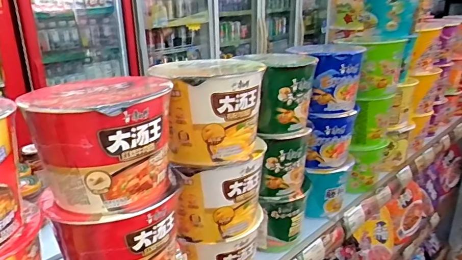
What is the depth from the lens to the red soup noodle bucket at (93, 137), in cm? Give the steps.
Edge pixels: (15, 101), (169, 101)
Physical span across the view ≈ 15.7 cm
Span in the image = 169 − 15 = 154 px
Focal length ≈ 400 px
Depth = focal length × physical span / span in the image = 400 × 15.7 / 154 = 40.8 cm
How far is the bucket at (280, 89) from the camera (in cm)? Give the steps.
Edge pixels: (233, 58), (317, 59)
Physical span across the view ≈ 12.7 cm
Span in the image = √((317 − 233)² + (59 − 58)²) = 84 px
Depth = focal length × physical span / span in the image = 400 × 12.7 / 84 = 60.5 cm
